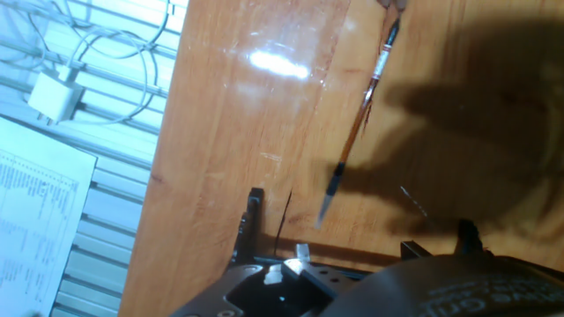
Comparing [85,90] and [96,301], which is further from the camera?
[96,301]

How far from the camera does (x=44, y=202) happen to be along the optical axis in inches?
19.74

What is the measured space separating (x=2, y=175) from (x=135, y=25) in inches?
10.12

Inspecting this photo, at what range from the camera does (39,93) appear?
44.2 cm

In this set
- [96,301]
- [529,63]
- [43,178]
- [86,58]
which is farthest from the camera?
[96,301]

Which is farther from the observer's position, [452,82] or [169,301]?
[169,301]

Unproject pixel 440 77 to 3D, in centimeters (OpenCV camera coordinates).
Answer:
(16.2, -8.8, 42.5)

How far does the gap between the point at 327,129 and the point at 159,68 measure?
20.3cm

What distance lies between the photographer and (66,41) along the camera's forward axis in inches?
17.86

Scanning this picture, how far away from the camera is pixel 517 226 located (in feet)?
1.484

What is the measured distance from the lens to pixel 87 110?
18.53 inches

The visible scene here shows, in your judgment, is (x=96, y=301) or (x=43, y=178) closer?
(x=43, y=178)

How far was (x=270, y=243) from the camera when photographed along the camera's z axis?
1.585ft

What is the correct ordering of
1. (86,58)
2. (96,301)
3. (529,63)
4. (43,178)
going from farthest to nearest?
(96,301) > (43,178) > (86,58) > (529,63)

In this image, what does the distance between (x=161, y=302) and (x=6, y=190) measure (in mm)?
240

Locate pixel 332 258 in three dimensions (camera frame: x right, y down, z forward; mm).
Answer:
(54, 118, 480)

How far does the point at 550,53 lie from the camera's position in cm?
41.0

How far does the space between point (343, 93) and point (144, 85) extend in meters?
0.225

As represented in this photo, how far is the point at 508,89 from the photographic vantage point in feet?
1.384

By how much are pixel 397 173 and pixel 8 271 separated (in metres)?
0.516

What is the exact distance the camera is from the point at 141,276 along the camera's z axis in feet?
1.668

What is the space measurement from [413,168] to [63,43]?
0.421 meters

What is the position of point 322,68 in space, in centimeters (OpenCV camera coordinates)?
(3.8, -10.0, 43.3)
